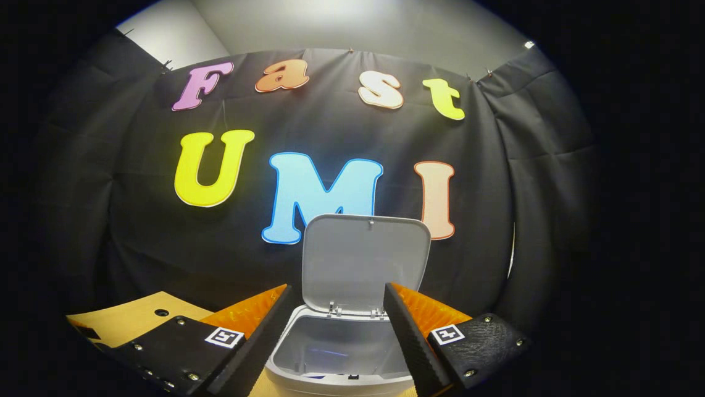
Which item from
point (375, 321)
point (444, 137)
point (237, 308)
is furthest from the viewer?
point (444, 137)

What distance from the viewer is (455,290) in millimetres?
589

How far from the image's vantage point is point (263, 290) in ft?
1.613

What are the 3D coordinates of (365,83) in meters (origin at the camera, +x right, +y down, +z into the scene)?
(0.059, -0.504, 0.636)

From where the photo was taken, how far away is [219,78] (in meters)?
0.517

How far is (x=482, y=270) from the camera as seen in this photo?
60.4 cm

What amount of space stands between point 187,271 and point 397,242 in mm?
679

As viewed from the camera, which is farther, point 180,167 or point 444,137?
point 444,137

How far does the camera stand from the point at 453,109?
68.9 cm

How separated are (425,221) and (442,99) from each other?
0.595 metres

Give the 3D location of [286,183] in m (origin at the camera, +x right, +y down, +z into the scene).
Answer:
(-0.187, -0.050, 0.537)

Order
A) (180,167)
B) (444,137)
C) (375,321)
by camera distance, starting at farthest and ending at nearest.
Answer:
(444,137), (180,167), (375,321)

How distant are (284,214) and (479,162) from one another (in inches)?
29.30

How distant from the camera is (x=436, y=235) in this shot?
0.601m

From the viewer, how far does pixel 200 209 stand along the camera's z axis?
479mm

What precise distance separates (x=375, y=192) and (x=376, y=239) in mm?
314

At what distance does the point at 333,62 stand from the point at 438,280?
103.1cm

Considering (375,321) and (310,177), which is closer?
(375,321)

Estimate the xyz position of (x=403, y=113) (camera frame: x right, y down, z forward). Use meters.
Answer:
(0.190, -0.352, 0.642)

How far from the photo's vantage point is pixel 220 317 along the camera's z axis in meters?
0.073

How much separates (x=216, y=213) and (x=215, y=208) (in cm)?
1.6

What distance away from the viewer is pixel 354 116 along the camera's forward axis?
60.8cm

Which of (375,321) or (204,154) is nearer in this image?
(375,321)
